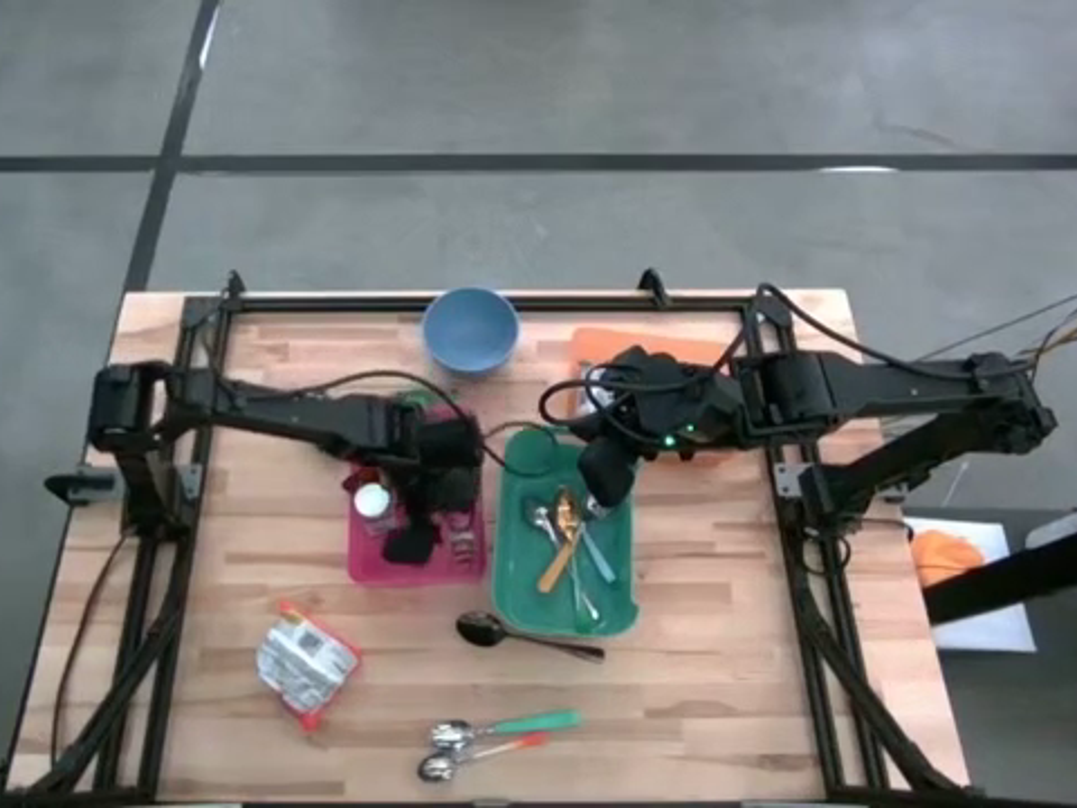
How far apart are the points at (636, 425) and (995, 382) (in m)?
0.309
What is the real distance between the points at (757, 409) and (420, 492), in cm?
42.4
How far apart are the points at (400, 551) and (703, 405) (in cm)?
43.7
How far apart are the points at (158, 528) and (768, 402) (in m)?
0.752
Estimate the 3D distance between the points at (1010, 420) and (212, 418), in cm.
74.0
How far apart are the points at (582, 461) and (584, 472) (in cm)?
1.1
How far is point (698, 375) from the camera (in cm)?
58.9
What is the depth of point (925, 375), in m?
0.621
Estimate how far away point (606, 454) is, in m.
0.676
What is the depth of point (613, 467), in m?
0.678
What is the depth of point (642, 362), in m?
0.694
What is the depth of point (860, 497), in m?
0.868
